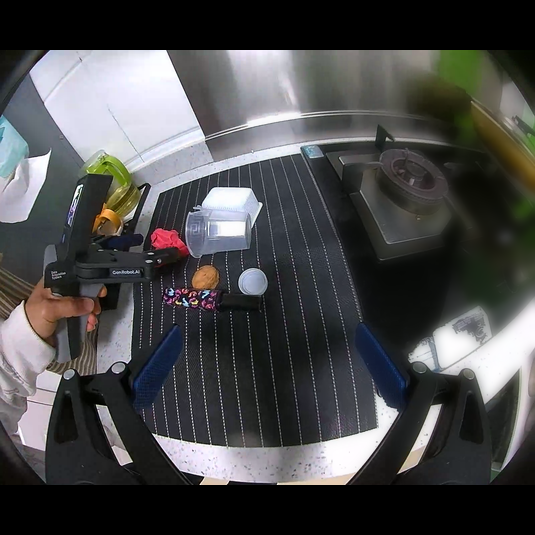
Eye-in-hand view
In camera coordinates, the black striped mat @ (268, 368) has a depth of 195 mm.
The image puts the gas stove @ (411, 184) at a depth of 220 mm.
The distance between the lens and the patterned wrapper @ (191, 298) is 223 mm.
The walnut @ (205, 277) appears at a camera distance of 238 mm.
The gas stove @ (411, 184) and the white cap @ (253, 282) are 255 mm apart.
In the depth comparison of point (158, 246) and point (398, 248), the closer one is point (398, 248).
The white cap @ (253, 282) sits 229 mm from the camera.
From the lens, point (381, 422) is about 142 mm away.
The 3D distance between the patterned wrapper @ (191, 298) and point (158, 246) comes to 95 mm.
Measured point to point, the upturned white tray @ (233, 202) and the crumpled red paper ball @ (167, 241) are 103 mm apart.
